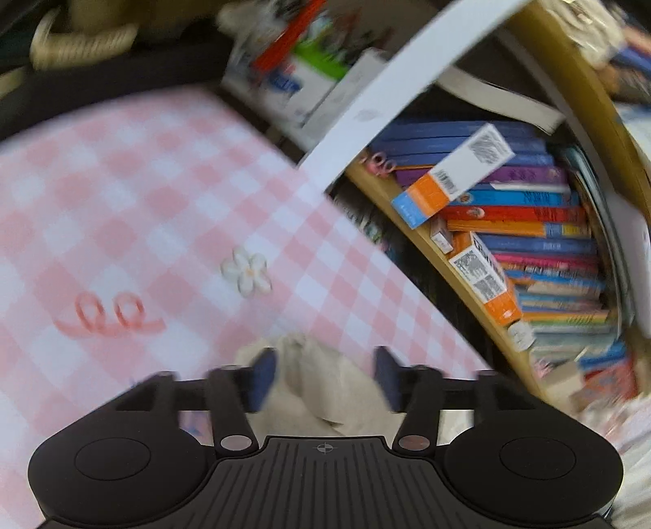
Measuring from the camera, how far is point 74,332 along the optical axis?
113 mm

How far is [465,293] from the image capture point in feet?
1.190

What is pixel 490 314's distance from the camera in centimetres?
37.6

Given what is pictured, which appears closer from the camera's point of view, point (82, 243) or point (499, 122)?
point (82, 243)

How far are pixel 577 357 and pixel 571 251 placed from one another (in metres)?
0.236

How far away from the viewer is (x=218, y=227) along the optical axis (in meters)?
0.211

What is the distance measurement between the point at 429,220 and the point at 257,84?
0.296 meters

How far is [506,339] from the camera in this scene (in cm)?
38.3

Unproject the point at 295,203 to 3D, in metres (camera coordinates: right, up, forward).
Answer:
(-0.030, 0.073, 0.285)

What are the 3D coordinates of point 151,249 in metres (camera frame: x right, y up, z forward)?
(-0.109, 0.019, 0.167)

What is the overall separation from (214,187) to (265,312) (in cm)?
11.2

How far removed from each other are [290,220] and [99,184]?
166mm

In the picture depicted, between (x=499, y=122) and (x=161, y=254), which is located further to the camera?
(x=499, y=122)

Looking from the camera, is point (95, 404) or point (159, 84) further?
point (159, 84)

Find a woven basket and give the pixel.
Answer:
(81,44)

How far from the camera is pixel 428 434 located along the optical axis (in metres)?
0.063

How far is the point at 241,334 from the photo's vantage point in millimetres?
180

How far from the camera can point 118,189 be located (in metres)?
0.167

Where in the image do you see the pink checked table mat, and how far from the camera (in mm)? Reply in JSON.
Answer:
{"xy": [121, 203], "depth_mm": 165}

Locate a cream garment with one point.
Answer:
(326, 394)
